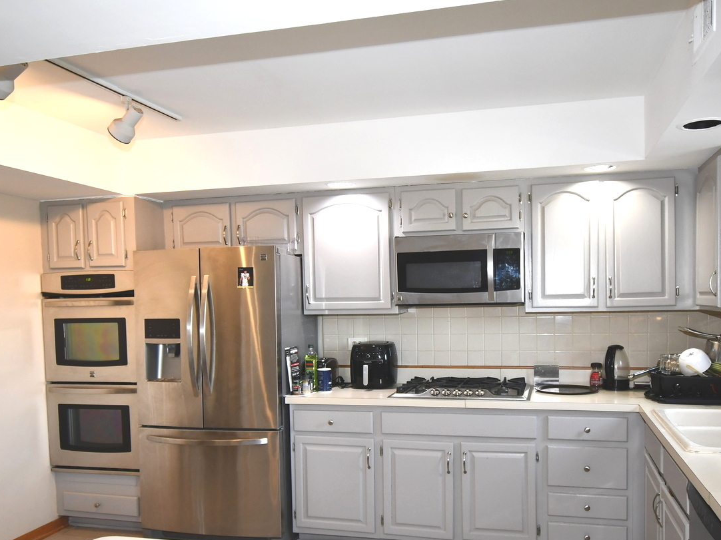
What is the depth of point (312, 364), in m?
3.903
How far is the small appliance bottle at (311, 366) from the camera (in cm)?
394.2
